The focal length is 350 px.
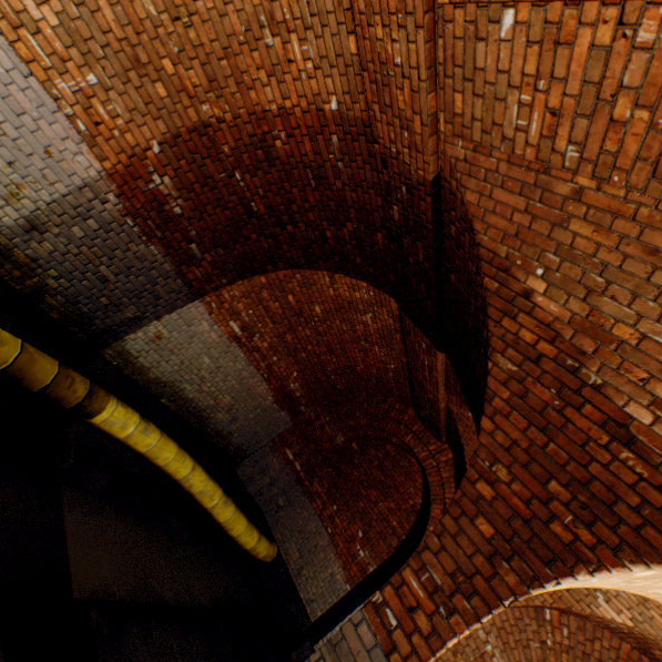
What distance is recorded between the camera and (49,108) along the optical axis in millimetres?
3525

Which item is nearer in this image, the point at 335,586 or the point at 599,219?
the point at 599,219

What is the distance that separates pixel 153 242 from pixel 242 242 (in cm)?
118

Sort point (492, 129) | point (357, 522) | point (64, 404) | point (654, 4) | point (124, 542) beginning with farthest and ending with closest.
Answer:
1. point (357, 522)
2. point (124, 542)
3. point (64, 404)
4. point (492, 129)
5. point (654, 4)

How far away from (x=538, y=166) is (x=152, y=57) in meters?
3.82

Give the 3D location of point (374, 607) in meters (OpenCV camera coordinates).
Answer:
(0.31, 1.97, 2.58)

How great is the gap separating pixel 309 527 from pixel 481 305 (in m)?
7.10

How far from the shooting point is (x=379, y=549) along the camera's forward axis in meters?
7.53

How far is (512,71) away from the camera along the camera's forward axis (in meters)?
2.07

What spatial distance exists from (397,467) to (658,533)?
6726mm

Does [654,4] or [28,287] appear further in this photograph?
[28,287]

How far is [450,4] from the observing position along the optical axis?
2.16 metres

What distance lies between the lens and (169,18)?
133 inches

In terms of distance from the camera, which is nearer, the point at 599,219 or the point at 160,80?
the point at 599,219

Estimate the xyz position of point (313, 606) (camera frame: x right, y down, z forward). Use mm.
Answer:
(-352, 5494, 7241)

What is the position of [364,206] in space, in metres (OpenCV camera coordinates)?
(0.42, -1.58, 4.45)

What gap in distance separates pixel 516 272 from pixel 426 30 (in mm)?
1770

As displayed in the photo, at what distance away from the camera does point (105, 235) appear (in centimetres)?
445

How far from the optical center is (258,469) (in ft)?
28.5

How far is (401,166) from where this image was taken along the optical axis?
131 inches

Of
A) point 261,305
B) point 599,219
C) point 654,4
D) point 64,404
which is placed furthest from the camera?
point 261,305

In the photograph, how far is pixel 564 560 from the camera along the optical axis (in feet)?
7.53

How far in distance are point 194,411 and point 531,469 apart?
613cm
